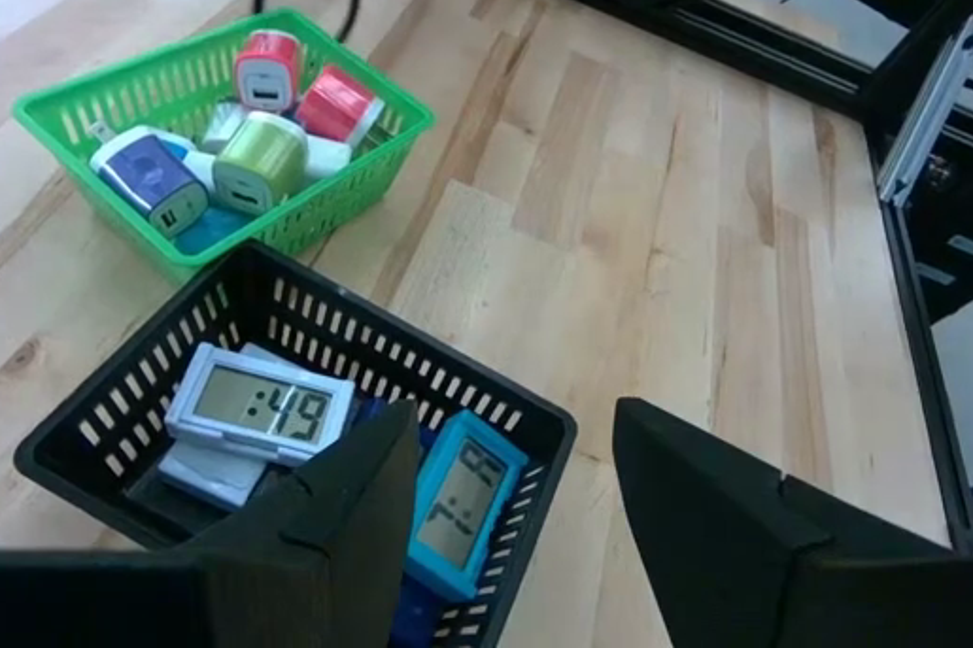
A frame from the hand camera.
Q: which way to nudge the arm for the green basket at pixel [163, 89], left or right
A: left
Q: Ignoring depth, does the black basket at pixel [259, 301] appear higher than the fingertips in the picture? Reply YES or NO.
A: YES
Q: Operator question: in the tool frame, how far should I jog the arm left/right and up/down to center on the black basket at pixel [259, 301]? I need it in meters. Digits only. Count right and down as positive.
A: -0.098, 0.028
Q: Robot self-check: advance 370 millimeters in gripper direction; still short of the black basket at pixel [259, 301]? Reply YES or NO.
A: NO
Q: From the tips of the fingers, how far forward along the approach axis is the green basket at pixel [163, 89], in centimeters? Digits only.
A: 22.2
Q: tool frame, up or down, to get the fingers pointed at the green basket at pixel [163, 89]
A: up
